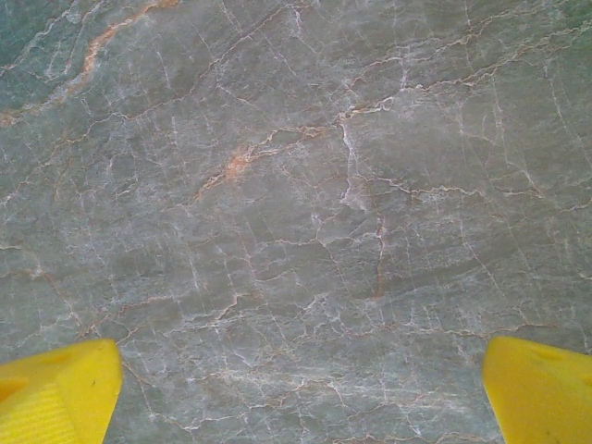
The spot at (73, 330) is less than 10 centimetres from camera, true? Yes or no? no
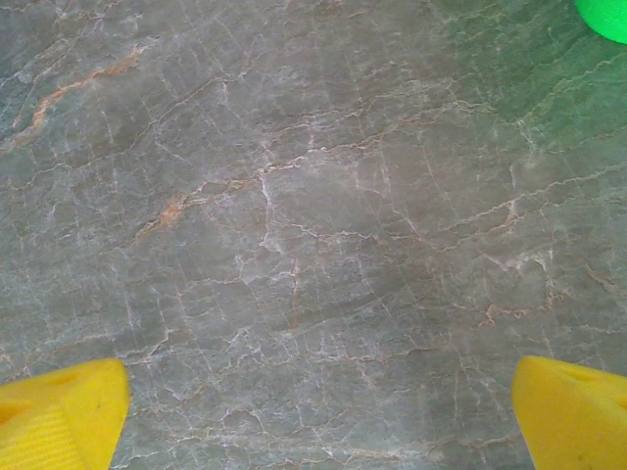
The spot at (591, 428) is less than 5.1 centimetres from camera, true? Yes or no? no
